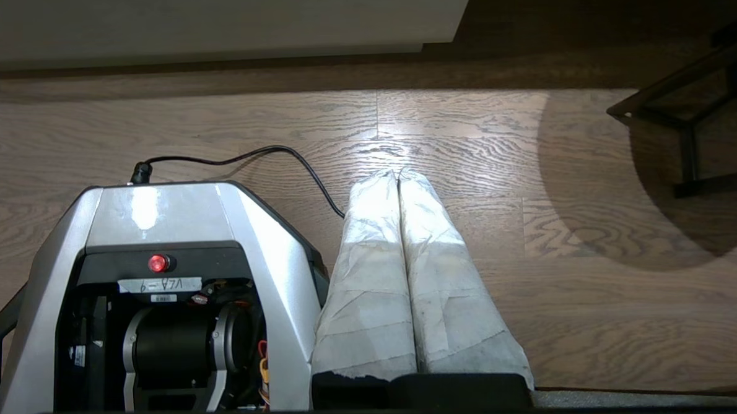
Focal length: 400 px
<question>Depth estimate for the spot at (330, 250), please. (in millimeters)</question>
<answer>839 millimeters</answer>
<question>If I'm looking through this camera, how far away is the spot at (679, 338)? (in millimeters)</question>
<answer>825 millimeters</answer>
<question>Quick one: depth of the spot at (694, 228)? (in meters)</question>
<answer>0.839 meters</answer>
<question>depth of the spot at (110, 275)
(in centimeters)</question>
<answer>60.5 centimeters</answer>
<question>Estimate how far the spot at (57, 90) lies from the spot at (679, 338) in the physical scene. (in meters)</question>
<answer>1.445 meters</answer>
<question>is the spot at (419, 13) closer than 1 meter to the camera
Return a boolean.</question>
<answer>true</answer>
